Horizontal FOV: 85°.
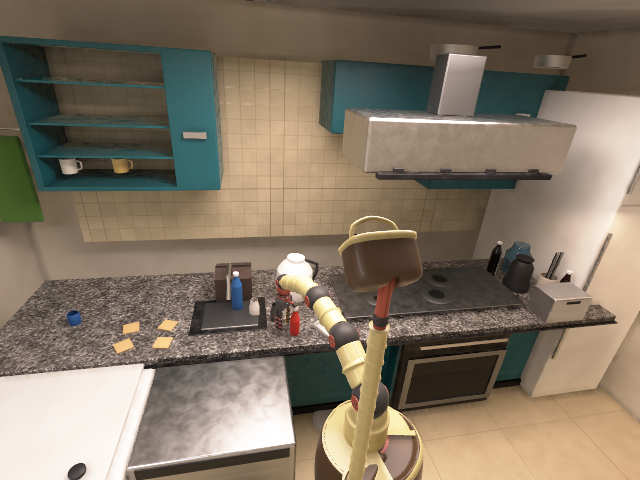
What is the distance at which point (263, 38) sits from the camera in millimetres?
2604

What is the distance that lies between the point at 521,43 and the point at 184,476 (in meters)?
3.808

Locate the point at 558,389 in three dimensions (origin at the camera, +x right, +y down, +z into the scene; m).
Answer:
(1.896, 1.189, 2.775)

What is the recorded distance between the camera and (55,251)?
3.000 m

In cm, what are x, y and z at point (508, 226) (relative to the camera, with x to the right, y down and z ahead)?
(158.4, -11.3, 293.3)

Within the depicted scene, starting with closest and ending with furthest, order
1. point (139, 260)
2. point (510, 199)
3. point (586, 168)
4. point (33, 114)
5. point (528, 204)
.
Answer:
1. point (33, 114)
2. point (586, 168)
3. point (528, 204)
4. point (510, 199)
5. point (139, 260)

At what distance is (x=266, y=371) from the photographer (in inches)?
69.40

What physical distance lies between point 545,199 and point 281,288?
2.068 metres

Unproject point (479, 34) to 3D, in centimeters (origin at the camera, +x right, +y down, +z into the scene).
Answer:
(131.8, -169.9, 288.5)

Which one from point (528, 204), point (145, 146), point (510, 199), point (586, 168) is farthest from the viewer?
point (510, 199)

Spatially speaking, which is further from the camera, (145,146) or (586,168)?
(145,146)

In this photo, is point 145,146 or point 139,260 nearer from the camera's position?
point 145,146

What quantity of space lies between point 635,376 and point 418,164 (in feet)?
8.207

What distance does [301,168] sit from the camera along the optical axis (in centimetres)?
288.9

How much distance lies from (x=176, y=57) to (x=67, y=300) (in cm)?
158.8

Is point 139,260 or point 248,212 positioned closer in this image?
point 248,212

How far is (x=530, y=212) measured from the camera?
269.9cm

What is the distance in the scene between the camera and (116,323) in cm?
195.9

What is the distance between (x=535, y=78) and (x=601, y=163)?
30.69 inches

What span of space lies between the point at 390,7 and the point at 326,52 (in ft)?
1.832

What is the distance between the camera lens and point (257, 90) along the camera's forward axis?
2569 millimetres

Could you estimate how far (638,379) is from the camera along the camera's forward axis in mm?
2610

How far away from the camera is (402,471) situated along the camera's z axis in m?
1.172
